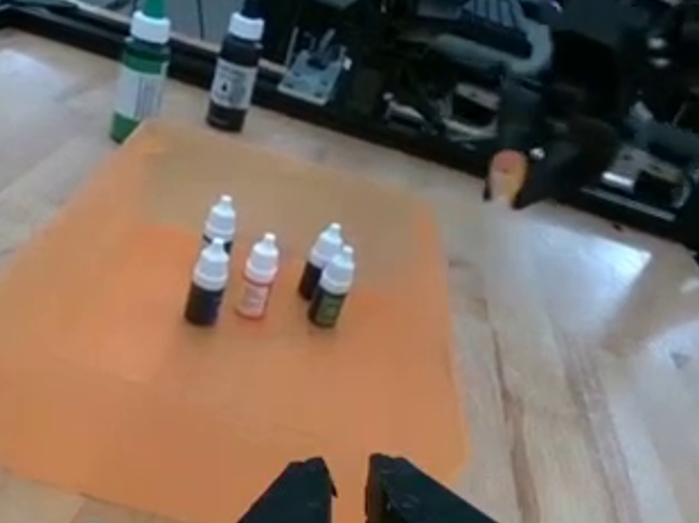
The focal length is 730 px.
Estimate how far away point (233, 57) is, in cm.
62.1
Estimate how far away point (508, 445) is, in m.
0.39
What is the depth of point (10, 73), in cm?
63.2
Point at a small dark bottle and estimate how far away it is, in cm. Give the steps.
Position in the image: (210, 271)
Opposite edges: (198, 325), (219, 240)
Size in the image = √((219 − 198)² + (325 − 240)²) = 88 px
True size ≈ 4.9 cm
Depth = focal length × true size / size in the image = 730 × 4.9 / 88 = 40.6 cm
